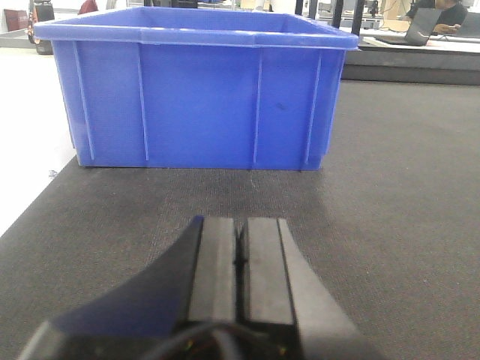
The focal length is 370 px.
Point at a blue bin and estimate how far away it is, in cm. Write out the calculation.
Location: (196, 90)
Edges: (60, 85), (339, 90)
Size in pixels = sqrt((339 - 60)^2 + (90 - 85)^2) = 279 px
Real size ≈ 32.2 cm
Distance from the camera = focal length * real size / size in pixels = 370 * 32.2 / 279 = 42.7 cm
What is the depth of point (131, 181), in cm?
43.6
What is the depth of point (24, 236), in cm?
33.5
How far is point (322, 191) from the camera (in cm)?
43.6
